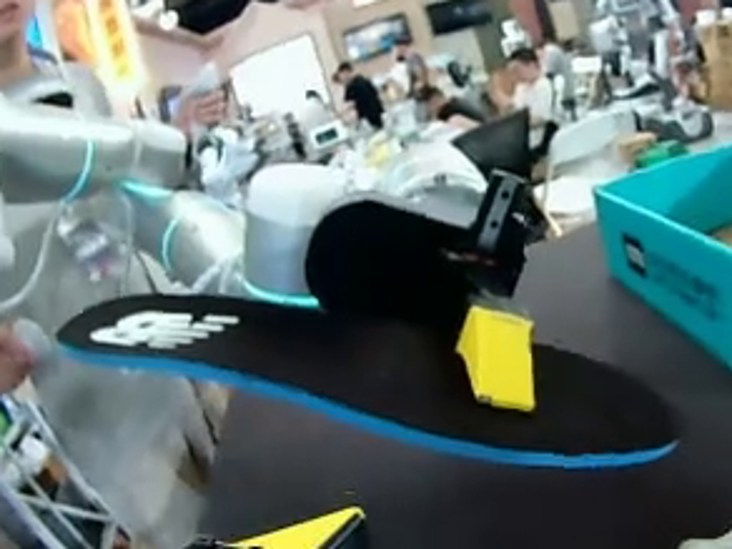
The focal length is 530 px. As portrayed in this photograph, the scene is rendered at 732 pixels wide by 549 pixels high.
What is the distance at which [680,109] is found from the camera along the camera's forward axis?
3.680m

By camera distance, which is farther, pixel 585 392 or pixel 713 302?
pixel 713 302

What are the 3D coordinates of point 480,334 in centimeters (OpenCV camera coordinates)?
(4.2, 2.2, 19.0)

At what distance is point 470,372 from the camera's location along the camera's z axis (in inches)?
7.36

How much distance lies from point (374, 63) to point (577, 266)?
6403 millimetres

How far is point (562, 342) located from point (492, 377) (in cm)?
48.0

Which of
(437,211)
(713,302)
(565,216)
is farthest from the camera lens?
(565,216)

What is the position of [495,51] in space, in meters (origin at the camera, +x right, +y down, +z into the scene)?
(1.473, -2.921, 6.314)

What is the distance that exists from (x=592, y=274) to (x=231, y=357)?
27.00 inches

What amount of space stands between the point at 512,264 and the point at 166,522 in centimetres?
86.1

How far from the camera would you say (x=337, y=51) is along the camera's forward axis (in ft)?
21.704

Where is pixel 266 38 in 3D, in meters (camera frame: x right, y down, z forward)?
(-1.580, -3.164, 6.739)

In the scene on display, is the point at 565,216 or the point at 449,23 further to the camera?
the point at 449,23

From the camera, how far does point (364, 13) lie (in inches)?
256.93

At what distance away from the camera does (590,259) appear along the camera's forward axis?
0.783 m

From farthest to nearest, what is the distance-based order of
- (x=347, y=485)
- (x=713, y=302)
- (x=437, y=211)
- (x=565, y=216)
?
(x=565, y=216) > (x=347, y=485) > (x=713, y=302) > (x=437, y=211)

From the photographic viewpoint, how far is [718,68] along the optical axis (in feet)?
13.329

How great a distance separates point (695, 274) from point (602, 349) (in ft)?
0.505

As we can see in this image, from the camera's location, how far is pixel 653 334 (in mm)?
546

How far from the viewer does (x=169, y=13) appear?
21.062 ft

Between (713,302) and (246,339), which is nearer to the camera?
(246,339)

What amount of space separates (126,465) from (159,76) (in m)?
5.964

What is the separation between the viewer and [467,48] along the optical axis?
20.979 ft
